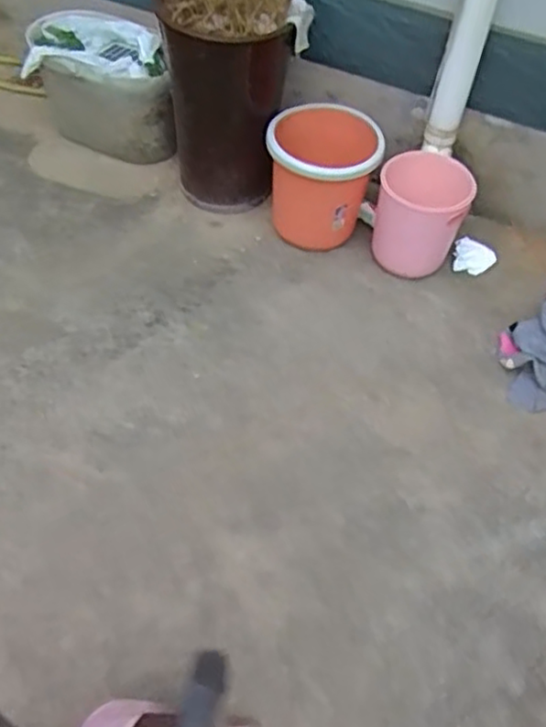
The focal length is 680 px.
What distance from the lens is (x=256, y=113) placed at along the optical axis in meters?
1.64

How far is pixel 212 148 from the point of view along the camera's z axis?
5.637 ft

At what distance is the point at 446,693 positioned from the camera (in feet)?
3.63

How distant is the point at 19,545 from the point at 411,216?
108.8 centimetres

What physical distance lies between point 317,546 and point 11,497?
597mm

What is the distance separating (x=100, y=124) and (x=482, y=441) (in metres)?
1.27

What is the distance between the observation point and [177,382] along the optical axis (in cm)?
149.5

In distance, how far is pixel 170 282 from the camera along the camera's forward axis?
1.65m

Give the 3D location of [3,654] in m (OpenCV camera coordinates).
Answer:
(-0.447, 0.481, 1.126)

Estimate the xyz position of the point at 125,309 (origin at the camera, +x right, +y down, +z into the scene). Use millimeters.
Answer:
(-348, -126, 1590)

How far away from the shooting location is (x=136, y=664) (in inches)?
44.46

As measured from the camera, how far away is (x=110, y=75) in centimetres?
172.2

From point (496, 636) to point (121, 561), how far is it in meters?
0.68

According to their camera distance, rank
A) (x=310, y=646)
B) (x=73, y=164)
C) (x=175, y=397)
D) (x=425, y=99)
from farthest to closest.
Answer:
(x=73, y=164)
(x=425, y=99)
(x=175, y=397)
(x=310, y=646)

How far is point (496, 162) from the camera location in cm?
169.3

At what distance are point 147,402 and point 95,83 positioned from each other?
0.86m

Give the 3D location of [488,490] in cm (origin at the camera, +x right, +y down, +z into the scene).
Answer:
(42.3, 24.9, 135.3)

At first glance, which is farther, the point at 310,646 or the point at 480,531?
the point at 480,531

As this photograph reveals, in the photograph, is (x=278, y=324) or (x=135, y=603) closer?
(x=135, y=603)

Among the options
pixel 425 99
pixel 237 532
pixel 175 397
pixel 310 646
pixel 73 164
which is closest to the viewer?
pixel 310 646

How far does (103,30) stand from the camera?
180.7 cm

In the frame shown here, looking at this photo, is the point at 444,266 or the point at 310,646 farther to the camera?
the point at 444,266

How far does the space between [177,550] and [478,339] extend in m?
0.83
